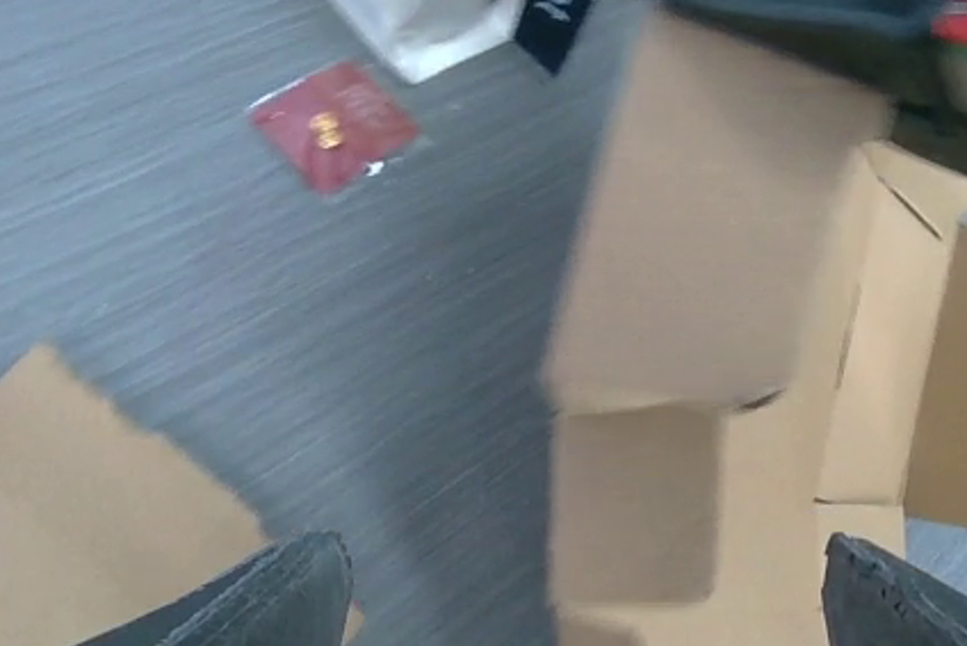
Query: Does hugging the left side of the frame give more or less clearance from the small red packet at pixel column 336, row 122 than hugging the right side?
Result: Less
Query: Which side should I shove the cardboard at pixel column 78, row 521 from, left or right, so it slides out of the frame across the closer side edge?
Result: Right
Query: The cardboard at pixel column 78, row 521 sits toward which compass direction, east or west, if this photo was taken with the camera level and looking north?
Result: West
